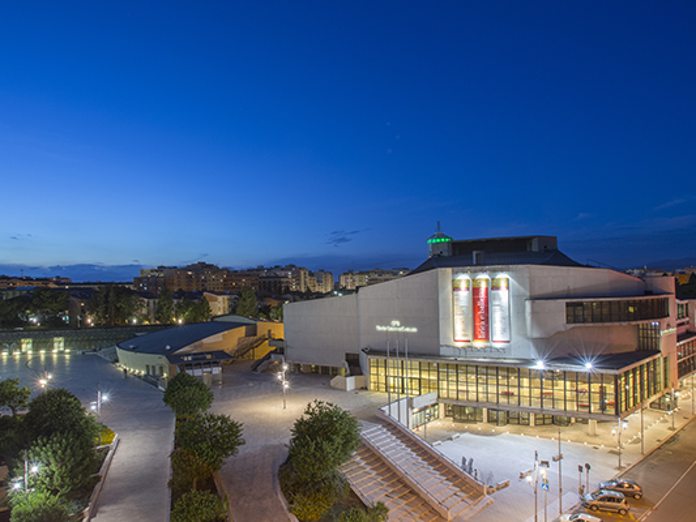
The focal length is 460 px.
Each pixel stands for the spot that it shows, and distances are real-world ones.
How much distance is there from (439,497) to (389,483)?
277 centimetres

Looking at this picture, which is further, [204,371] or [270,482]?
[204,371]

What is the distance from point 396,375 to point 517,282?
1321 centimetres

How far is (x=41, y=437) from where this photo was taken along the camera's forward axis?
74.7 ft

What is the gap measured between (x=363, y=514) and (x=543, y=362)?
73.9ft

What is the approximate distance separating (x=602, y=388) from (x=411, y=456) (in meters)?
16.6

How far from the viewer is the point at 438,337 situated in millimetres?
41098

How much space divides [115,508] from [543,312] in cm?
3304

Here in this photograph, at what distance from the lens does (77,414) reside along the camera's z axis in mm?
26032

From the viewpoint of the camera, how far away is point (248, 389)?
143 ft

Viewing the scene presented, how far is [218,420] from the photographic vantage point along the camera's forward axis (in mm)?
24865

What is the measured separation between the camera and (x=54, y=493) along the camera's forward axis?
72.1ft

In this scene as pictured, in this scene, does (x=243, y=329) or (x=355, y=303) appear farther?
(x=243, y=329)

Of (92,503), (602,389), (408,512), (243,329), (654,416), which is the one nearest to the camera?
(92,503)

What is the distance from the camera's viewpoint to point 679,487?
2889cm

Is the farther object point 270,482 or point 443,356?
point 443,356

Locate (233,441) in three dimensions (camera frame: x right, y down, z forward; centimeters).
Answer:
(-615, 967, 2425)

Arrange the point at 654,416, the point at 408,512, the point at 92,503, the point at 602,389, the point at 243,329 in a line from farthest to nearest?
1. the point at 243,329
2. the point at 654,416
3. the point at 602,389
4. the point at 408,512
5. the point at 92,503

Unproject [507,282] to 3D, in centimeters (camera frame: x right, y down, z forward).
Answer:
(1331, 184, 3947)

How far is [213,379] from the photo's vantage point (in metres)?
47.0

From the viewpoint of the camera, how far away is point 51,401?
26.3 metres

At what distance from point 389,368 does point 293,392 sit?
9.11 meters

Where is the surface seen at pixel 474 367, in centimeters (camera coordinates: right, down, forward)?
(1040, 883, 3867)
